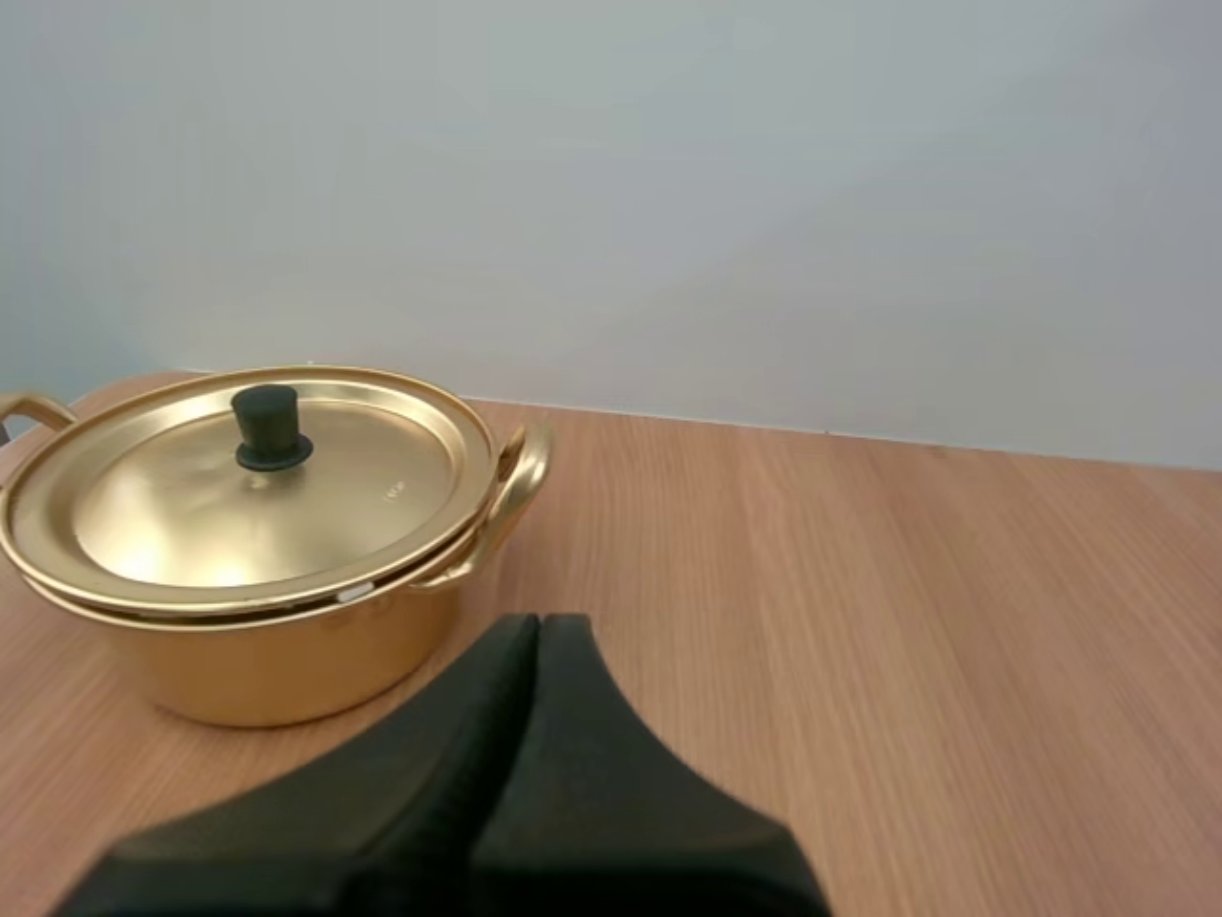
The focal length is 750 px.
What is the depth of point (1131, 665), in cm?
32.5
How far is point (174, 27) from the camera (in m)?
0.380
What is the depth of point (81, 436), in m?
0.268
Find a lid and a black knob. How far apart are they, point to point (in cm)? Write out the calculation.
Lid: at (260, 488), depth ≈ 24.8 cm
Black knob: at (273, 444), depth ≈ 25.5 cm
Offset across the image ≈ 1.5 cm
Depth offset = 25.5 - 24.8 = 0.7 cm
Straight-line distance = √(offset across the image² + depth offset²) = √(1.5² + 0.7²) = 1.7 cm
